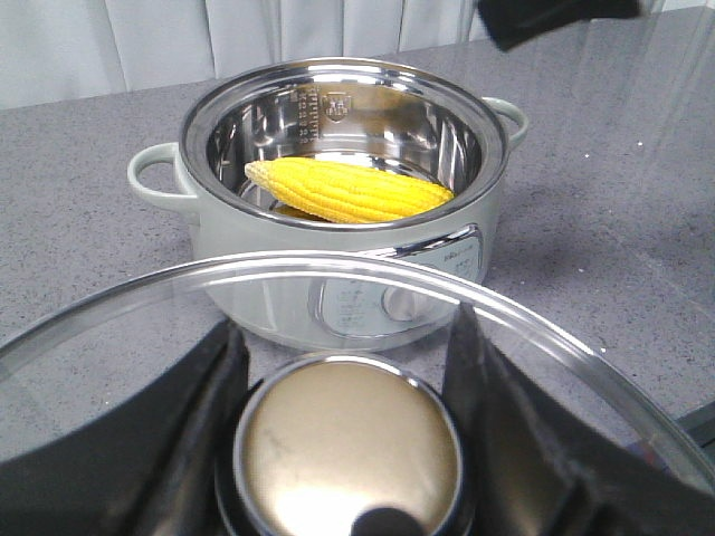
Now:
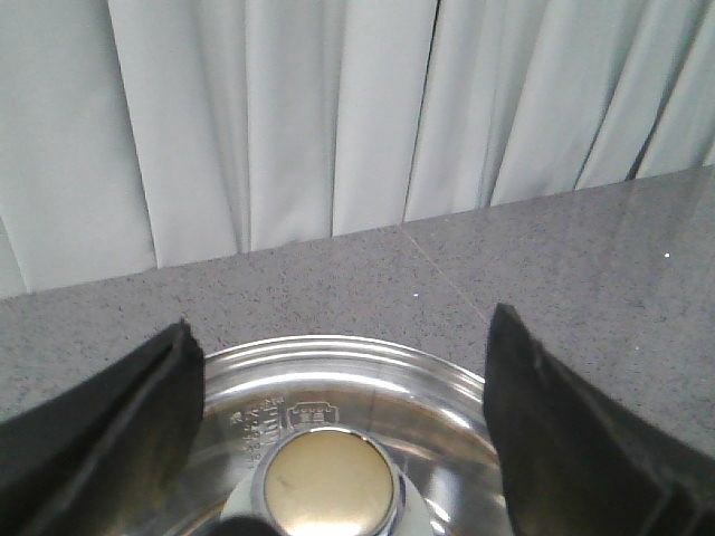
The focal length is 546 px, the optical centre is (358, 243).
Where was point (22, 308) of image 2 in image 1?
[128, 99]
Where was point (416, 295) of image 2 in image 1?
hidden
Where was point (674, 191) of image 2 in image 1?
[621, 30]
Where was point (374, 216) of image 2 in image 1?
[375, 45]
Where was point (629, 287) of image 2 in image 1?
[566, 88]
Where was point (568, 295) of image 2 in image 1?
[519, 93]
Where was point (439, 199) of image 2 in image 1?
[426, 33]
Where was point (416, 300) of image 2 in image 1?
hidden
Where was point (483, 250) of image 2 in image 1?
[459, 69]
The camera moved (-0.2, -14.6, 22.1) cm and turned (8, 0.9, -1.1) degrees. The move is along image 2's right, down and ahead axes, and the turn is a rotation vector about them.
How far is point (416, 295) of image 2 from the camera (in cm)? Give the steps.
Same point in image 1: hidden, so can't triangulate
Depth ≈ 54.2 cm
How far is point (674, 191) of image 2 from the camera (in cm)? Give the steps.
Same point in image 1: (621, 30)
Lens distortion: small
Corrected for the turn = (621, 30) rotated by (-8, -0.9, 1.1) degrees = (603, 120)
Shift in x = 603 - 674 = -71 px
Pixels from centre = 603 - 358 = 245 px
Depth = (focal length × move right - pixels from centre × move ahead) / shift = (546 × (-0.2) - 245 × 22.1) / (-71) = (-109.2 - 5414.5) / (-71) = -5523.7 / (-71) = 77.8 cm
